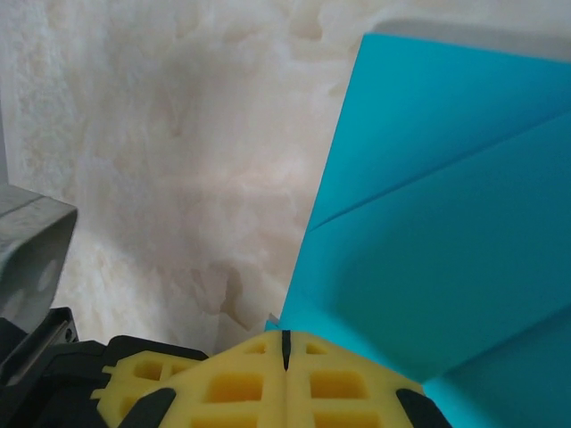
- Euclidean distance the paper at pixel (446, 223) to point (450, 123): 2.3 cm
- farther target (point (450, 123), point (300, 182)): Point (300, 182)
- depth of the paper at pixel (446, 223): 8.2 cm
- distance from point (376, 290) to point (458, 407): 3.4 cm
- range to point (458, 407): 8.5 cm
- direct distance point (542, 192)–point (409, 392): 4.7 cm
- far object point (376, 290) vs point (409, 392): Point (376, 290)
- proximity winner point (542, 192) vs point (167, 234): Point (542, 192)
